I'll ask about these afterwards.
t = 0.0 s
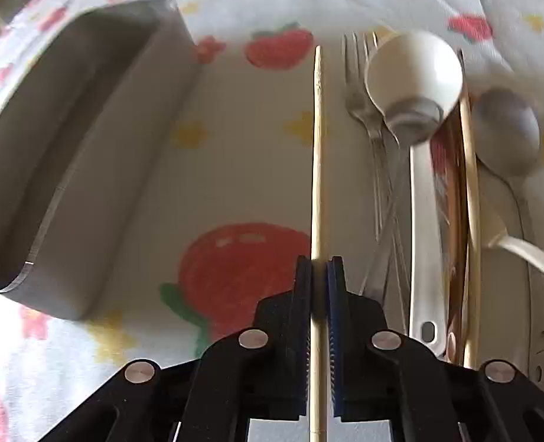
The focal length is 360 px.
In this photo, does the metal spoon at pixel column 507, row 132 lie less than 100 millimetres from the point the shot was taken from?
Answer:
No
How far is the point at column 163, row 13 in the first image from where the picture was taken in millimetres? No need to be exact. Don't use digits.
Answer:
Two hundred thirteen millimetres
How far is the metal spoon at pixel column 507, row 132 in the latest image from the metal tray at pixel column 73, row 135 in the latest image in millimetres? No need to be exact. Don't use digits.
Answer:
Two hundred eighty-eight millimetres
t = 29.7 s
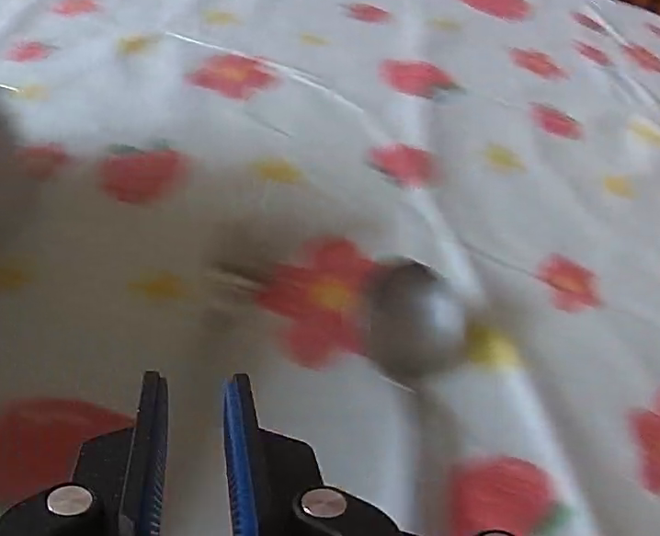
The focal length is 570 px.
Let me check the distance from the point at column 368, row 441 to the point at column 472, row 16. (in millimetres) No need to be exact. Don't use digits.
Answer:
Three hundred eighty-five millimetres
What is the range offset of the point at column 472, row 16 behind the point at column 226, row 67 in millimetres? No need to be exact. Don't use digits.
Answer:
Ninety-two millimetres
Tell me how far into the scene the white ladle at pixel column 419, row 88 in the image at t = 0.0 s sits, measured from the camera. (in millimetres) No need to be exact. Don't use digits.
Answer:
One hundred eighty-three millimetres
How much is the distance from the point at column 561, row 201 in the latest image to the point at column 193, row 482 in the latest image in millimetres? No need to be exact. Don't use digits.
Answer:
Two hundred forty-five millimetres
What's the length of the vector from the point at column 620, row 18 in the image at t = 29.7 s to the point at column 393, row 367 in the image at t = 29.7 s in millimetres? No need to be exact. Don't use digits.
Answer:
Five hundred twelve millimetres
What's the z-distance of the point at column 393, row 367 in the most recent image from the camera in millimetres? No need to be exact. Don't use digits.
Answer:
Two hundred twenty-six millimetres
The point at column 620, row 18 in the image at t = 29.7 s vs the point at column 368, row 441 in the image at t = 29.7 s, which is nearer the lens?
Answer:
The point at column 368, row 441 in the image at t = 29.7 s
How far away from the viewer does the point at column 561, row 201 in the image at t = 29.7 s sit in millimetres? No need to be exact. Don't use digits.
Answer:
Three hundred seven millimetres
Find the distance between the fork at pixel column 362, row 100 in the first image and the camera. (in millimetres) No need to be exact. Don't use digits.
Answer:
One hundred ninety-seven millimetres
